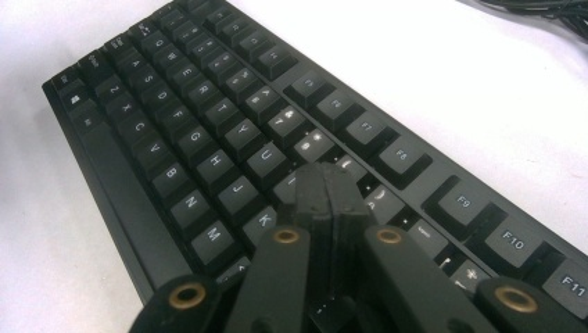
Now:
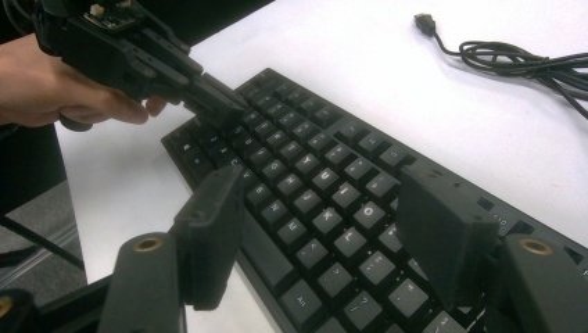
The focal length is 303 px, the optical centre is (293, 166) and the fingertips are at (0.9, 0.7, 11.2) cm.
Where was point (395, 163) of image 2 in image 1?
[369, 139]
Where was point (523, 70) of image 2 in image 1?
[545, 6]
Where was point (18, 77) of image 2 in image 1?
out of view
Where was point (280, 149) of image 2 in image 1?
[206, 109]
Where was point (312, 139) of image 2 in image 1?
[252, 96]
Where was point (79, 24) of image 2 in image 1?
out of view
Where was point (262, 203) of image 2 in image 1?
[174, 193]
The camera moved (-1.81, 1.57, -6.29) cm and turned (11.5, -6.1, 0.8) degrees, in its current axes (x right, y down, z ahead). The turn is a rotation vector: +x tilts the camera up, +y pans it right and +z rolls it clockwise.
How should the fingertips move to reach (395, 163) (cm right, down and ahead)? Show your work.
Same point in image 1: (369, 139)
Lens distortion: small
With the camera's turn undone = (369, 139) rotated by (-11.5, 6.1, -0.8) degrees = (405, 199)
Parallax in y = 199 - 163 = 36 px
Pixels from centre = 199 - 166 = 33 px
Depth = (focal length * move down - pixels from centre * move ahead) / parallax = (303 * 1.57 - 33 * (-6.29)) / 36 = (475.71 - (-207.57)) / 36 = 683.28 / 36 = 19.0 cm
Right of the camera = (x - centre x) * depth / focal length = (395 - 293) * 19.0 / 303 = 6.4 cm
Down from the camera = (y - centre y) * depth / focal length = (163 - 166) * 19.0 / 303 = -0.2 cm
Offset = (right, down, depth) - fingertips = (6.4, -0.2, 19.0) - (0.9, 0.7, 11.2) = (5.5, -0.9, 7.8) cm
Between the fingers? no
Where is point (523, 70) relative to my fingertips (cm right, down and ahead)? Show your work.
Same point in image 1: (545, 6)
Lens distortion: small
With the camera's turn undone = (545, 6) rotated by (-11.5, 6.1, -0.8) degrees = (577, 62)
Parallax in x = 577 - 523 = 54 px
Pixels from centre = 577 - 293 = 284 px
Depth = (focal length * move right - pixels from centre * move ahead) / parallax = (303 * (-1.81) - 284 * (-6.29)) / 54 = (-548.43 - (-1786.36)) / 54 = 1237.93 / 54 = 22.9 cm
Right of the camera ≈ 17.6 cm
Down from the camera ≈ -7.4 cm
Offset = (right, down, depth) - fingertips = (17.6, -7.4, 22.9) - (0.9, 0.7, 11.2) = (16.7, -8.1, 11.7) cm
Between the fingers? no
